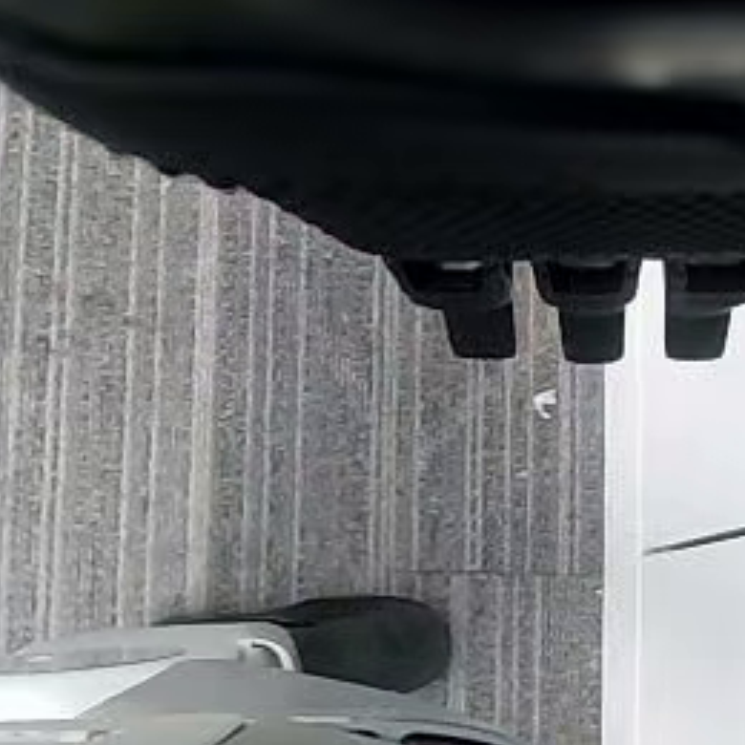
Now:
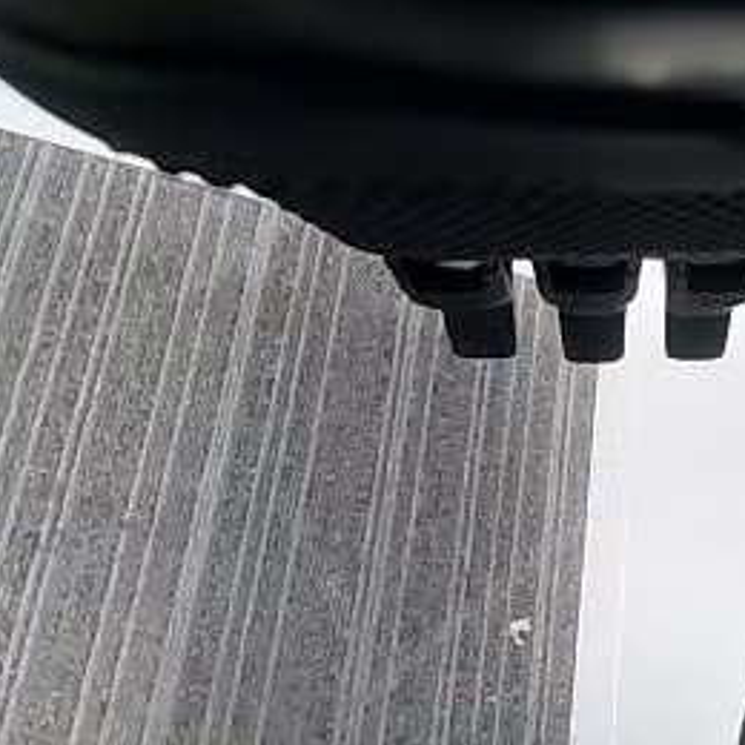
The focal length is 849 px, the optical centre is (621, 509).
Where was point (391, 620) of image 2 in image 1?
[411, 401]
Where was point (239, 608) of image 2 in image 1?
[258, 399]
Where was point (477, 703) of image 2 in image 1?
[507, 479]
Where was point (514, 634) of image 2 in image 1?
[539, 408]
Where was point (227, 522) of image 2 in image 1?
[231, 312]
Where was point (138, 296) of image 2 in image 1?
hidden
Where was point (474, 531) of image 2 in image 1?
hidden
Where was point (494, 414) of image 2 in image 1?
hidden
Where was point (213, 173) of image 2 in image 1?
on the gripper
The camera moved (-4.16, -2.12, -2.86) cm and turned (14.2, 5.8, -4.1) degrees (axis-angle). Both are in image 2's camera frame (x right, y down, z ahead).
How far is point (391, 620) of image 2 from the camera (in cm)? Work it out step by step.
Match in image 1: (411, 401)
Lens distortion: small
Corrected for the turn = (411, 401) rotated by (-14.2, -5.8, 4.1) degrees = (319, 594)
Shift in x = 319 − 391 = -72 px
Pixels from centre = 319 − 621 = -302 px
Depth = (focal length × move right − pixels from centre × move ahead) ÷ shift = (849 × (-4.16) − (-302) × (-2.86)) ÷ (-72) = (-3531.84 − 863.72) ÷ (-72) = -4395.56 ÷ (-72) = 61.0 cm
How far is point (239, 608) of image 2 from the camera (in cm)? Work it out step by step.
Match in image 1: (258, 399)
Lens distortion: small
Corrected for the turn = (258, 399) rotated by (-14.2, -5.8, 4.1) degrees = (155, 580)
Shift in x = 155 − 239 = -84 px
Pixels from centre = 155 − 621 = -466 px
Depth = (focal length × move right − pixels from centre × move ahead) ÷ shift = (849 × (-4.16) − (-466) × (-2.86)) ÷ (-84) = (-3531.84 − 1332.76) ÷ (-84) = -4864.6 ÷ (-84) = 57.9 cm
